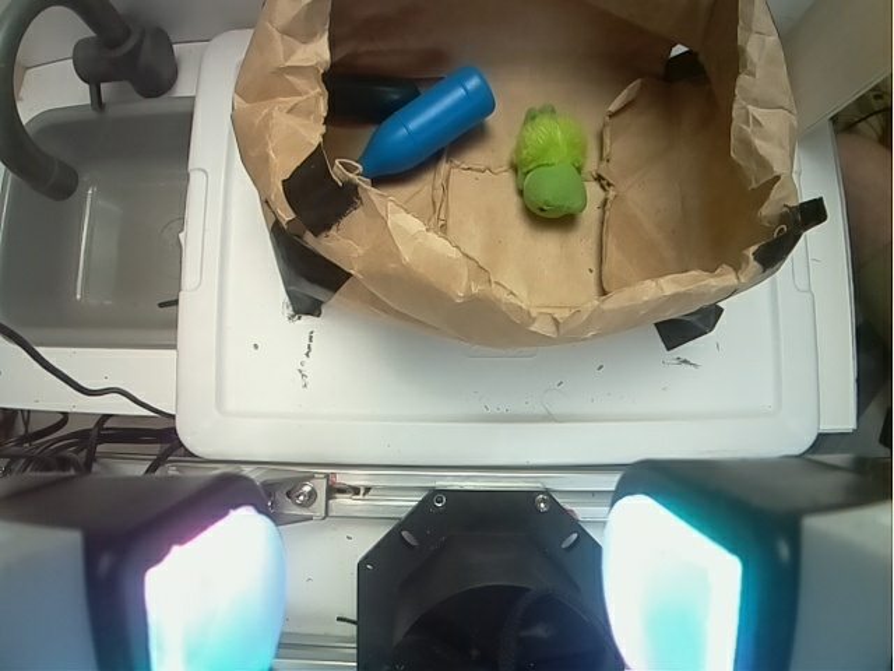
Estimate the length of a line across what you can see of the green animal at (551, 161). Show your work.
Physical span ~ 4.3 cm
Edges: (513, 161), (584, 161)
Apparent span = 584 - 513 = 71 px
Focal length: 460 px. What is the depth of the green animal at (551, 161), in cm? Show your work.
Distance = focal length * physical span / apparent span = 460 * 4.3 / 71 = 27.9 cm
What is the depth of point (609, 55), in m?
0.29
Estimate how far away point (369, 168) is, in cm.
28.9
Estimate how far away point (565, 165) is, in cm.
27.4
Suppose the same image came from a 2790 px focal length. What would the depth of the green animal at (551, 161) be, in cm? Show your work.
Distance = focal length * physical span / apparent span = 2790 * 4.3 / 71 = 169.0 cm
